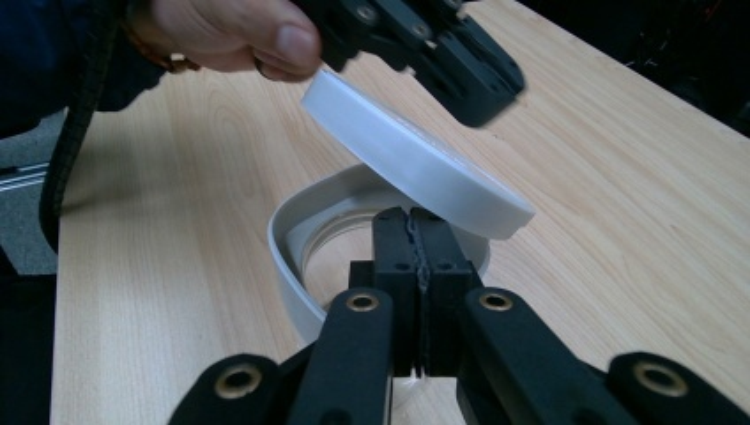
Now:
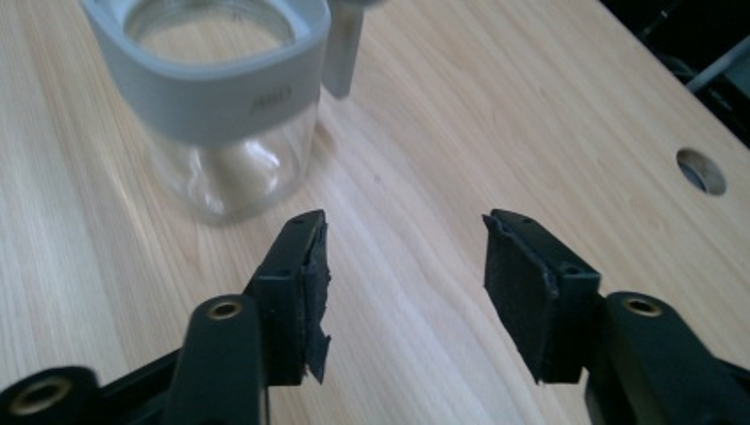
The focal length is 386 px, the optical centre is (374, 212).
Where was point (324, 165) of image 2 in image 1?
hidden
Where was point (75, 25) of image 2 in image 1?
[230, 216]
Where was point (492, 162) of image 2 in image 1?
[636, 320]
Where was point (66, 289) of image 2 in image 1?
out of view
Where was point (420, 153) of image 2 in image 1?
[553, 317]
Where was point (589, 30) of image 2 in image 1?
[709, 149]
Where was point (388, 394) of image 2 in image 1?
out of view
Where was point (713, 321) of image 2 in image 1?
out of view
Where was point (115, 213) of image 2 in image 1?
hidden
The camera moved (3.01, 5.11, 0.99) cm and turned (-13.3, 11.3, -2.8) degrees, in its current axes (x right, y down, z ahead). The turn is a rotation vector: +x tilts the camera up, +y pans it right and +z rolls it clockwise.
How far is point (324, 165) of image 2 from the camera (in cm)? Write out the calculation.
In image 1: hidden, so can't triangulate
Depth ≈ 23.7 cm
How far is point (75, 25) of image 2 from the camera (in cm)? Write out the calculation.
In image 1: (230, 216)
Lens distortion: small
Corrected for the turn = (230, 216) rotated by (13.3, -11.3, 2.8) degrees = (131, 110)
Parallax in y = 110 − 25 = 85 px
Pixels from centre = 110 − 212 = -102 px
Depth = (focal length × move down − pixels from centre × move ahead) ÷ parallax = (386 × 5.11 − (-102) × 0.99) ÷ 85 = (1972.46 − (-100.98)) ÷ 85 = 2073.44 ÷ 85 = 24.4 cm
